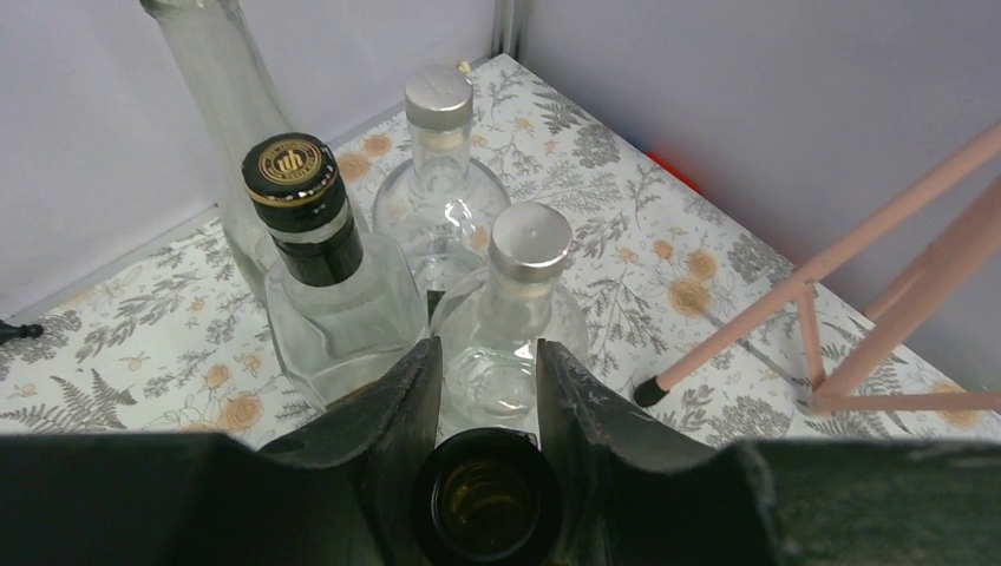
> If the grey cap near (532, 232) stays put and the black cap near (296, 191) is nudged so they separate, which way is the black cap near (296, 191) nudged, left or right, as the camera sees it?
left
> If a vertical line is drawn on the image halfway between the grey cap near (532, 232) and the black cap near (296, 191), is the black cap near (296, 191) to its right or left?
left
